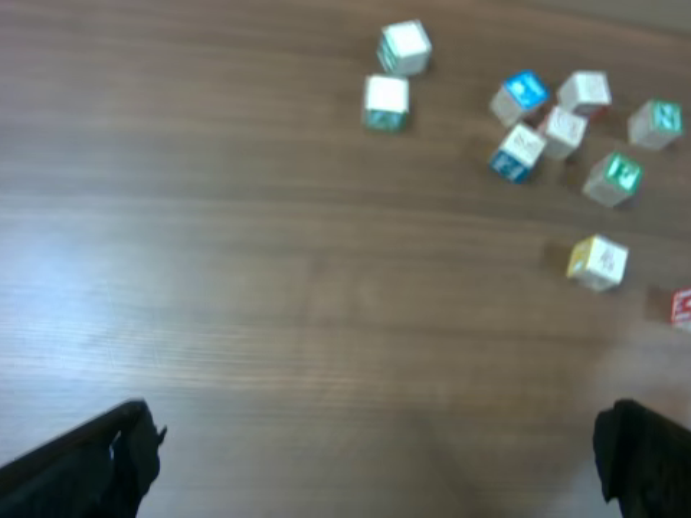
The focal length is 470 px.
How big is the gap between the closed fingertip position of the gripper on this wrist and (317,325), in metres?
0.254

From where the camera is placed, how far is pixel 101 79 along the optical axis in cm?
39.1

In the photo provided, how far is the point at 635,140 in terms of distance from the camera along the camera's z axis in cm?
41.4

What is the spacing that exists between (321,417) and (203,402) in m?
0.081

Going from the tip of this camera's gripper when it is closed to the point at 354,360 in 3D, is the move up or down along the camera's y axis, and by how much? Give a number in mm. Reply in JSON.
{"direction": "down", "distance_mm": 40}

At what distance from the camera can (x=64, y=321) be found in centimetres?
33.5

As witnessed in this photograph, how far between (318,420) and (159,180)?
0.217 metres

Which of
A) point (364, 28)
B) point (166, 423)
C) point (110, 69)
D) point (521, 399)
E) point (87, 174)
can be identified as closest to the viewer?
point (166, 423)

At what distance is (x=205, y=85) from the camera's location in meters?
0.397

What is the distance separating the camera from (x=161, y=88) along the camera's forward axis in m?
0.393

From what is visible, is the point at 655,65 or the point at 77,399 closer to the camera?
the point at 77,399

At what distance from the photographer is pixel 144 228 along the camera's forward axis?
0.358m

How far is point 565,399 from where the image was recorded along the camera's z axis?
34.5cm

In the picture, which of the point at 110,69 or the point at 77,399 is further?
the point at 110,69

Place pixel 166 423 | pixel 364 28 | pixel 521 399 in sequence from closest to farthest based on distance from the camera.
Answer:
pixel 166 423 → pixel 521 399 → pixel 364 28

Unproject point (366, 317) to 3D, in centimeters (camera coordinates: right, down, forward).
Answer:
(1.6, 4.4, 35.2)

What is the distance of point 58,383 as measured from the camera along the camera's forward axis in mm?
323

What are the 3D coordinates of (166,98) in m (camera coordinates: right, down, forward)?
(-0.144, -0.130, 0.390)

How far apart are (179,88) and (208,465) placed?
11.46 inches

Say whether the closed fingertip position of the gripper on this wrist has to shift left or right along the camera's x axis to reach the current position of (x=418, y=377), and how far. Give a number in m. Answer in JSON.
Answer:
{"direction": "right", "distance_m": 0.047}

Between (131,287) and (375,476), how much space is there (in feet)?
0.713

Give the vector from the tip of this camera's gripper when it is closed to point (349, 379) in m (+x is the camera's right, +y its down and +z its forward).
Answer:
(-0.004, 0.053, 0.243)

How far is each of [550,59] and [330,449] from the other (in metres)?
0.404

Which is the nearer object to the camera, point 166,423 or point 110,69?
point 166,423

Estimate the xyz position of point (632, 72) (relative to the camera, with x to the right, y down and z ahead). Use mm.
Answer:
(288, -187, 443)

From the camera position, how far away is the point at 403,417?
33.3 centimetres

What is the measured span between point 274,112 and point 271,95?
1.7cm
